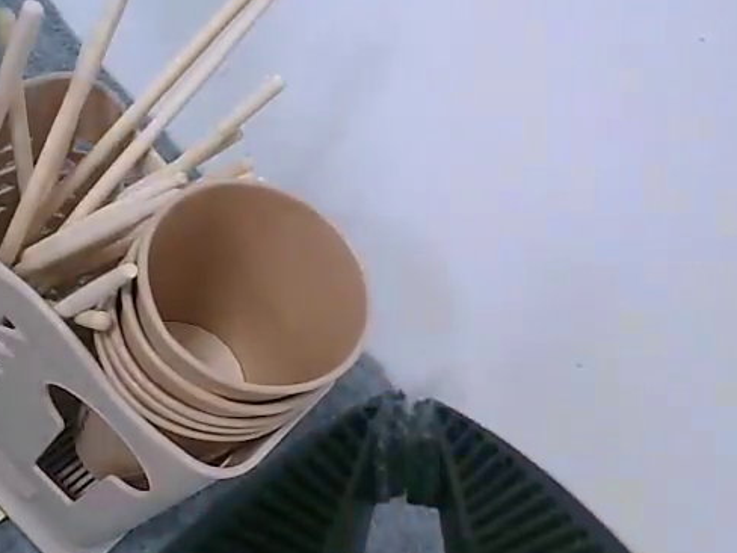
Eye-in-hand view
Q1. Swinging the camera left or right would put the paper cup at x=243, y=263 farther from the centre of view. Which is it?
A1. right

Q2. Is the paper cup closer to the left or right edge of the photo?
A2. left

